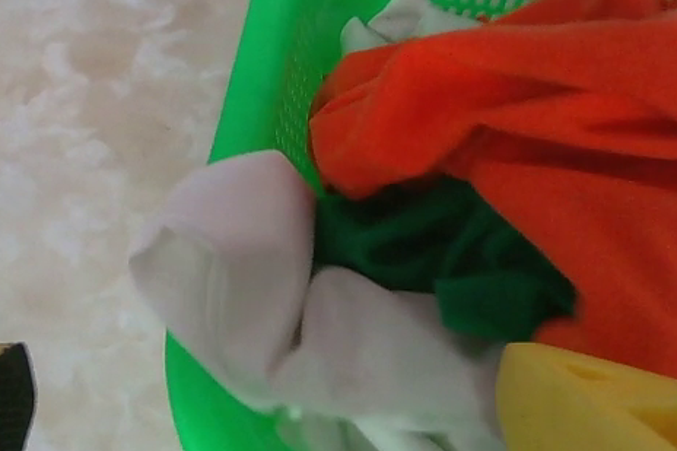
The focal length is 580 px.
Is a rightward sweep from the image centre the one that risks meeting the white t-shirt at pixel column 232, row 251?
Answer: No.
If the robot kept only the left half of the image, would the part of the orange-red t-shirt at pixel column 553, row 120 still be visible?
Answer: No.
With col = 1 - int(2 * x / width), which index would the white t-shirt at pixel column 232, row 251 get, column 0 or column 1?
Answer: Column 1.
